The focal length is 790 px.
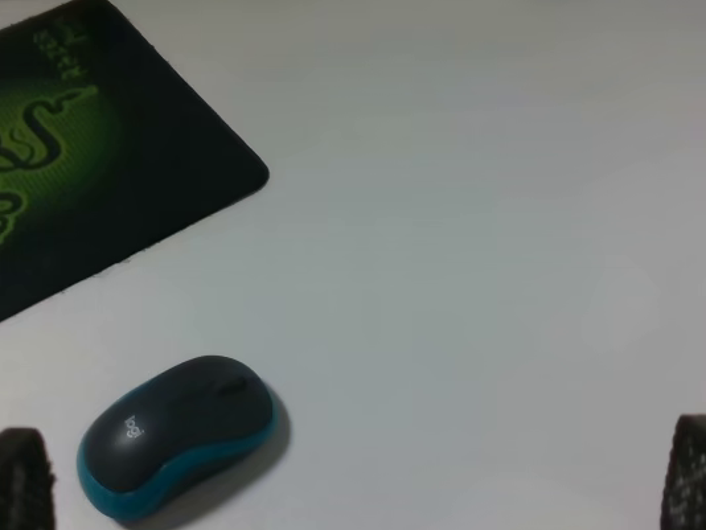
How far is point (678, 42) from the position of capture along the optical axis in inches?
23.00

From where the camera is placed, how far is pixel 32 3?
0.658m

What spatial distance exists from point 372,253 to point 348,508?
0.158m

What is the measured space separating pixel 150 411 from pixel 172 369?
1.28 inches

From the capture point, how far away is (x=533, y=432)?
0.397 m

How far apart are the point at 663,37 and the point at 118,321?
0.428m

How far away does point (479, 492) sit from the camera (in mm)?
379

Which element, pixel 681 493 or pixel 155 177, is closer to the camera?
pixel 681 493

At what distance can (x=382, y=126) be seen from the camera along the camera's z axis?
54.6 cm

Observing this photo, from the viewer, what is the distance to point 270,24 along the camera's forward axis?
24.71 inches

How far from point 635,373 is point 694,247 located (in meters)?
0.096

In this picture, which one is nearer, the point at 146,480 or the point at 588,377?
the point at 146,480

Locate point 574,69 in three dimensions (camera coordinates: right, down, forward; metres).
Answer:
(0.155, -0.137, 0.573)

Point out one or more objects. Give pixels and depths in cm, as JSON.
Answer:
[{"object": "mouse", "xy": [180, 451], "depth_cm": 36.4}]

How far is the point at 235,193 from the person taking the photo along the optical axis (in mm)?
510

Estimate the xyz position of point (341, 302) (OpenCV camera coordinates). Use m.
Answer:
(-0.006, 0.021, 0.454)

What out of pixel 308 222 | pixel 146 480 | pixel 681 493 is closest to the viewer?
pixel 681 493

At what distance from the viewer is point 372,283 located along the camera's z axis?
46.1 cm
